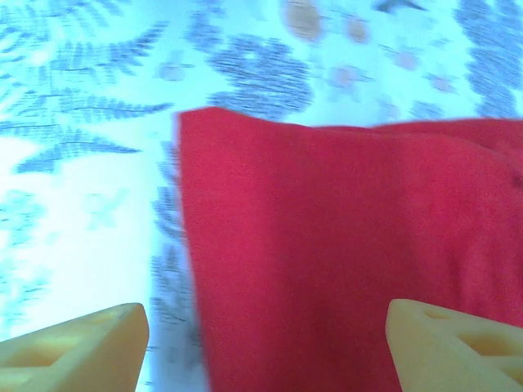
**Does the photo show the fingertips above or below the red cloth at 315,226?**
below

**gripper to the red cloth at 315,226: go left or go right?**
right

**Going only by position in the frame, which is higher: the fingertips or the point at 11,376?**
the fingertips

